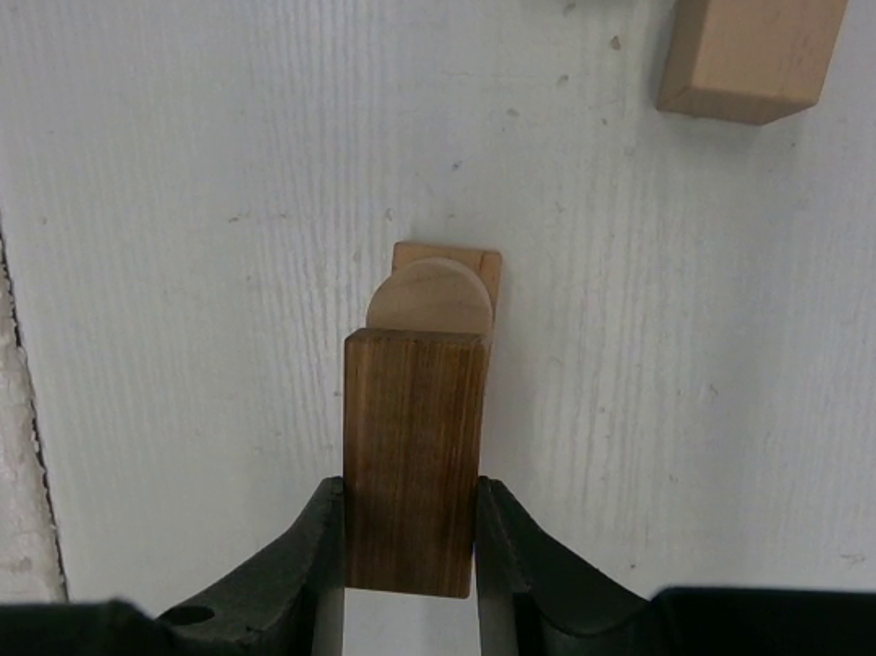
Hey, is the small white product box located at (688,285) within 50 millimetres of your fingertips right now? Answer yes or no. I can't answer that: there isn't a small white product box in the photo.
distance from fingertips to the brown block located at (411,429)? 20 millimetres
